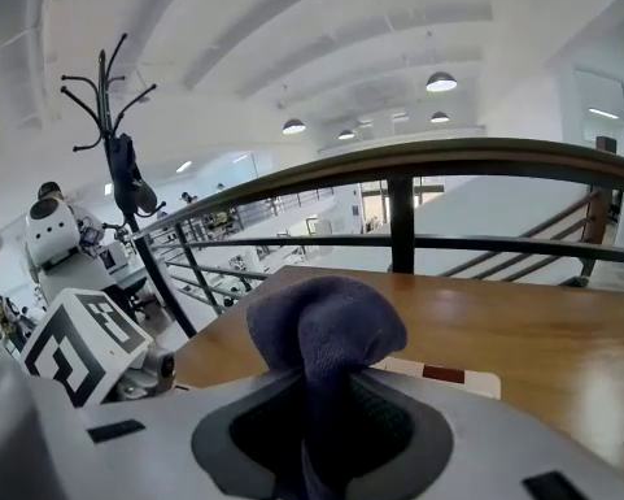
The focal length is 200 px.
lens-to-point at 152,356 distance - 113 millimeters.
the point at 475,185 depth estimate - 1430 millimeters.
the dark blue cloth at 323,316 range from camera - 99 millimeters.
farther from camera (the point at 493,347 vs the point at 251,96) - The point at 251,96.
